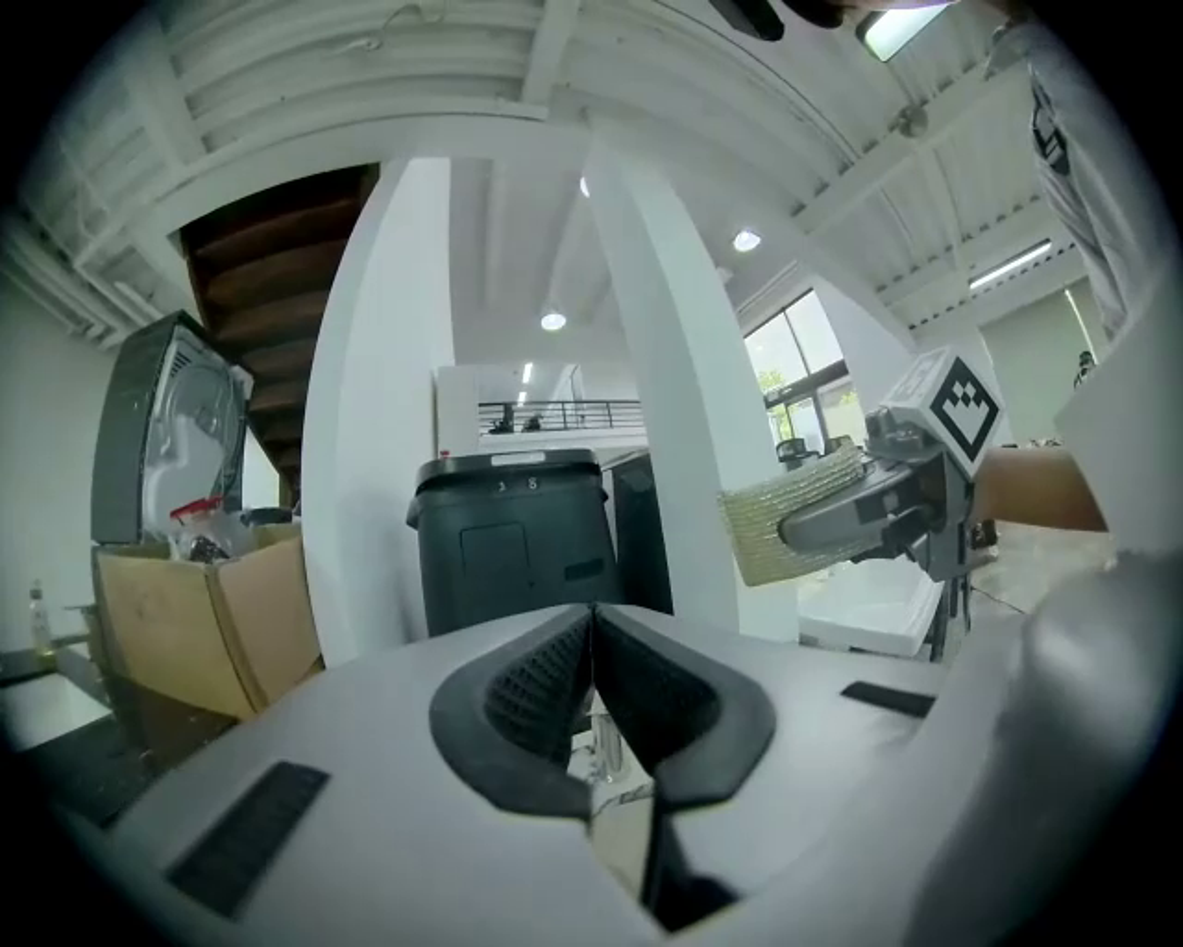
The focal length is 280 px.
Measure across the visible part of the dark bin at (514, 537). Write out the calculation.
True size: about 52.4 cm
Opposite edges: (420, 551), (605, 516)
Size in pixels = sqrt((605 - 420)^2 + (551 - 516)^2) = 188 px
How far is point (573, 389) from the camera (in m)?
5.898
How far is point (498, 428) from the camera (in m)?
5.768
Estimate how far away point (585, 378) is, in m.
5.966
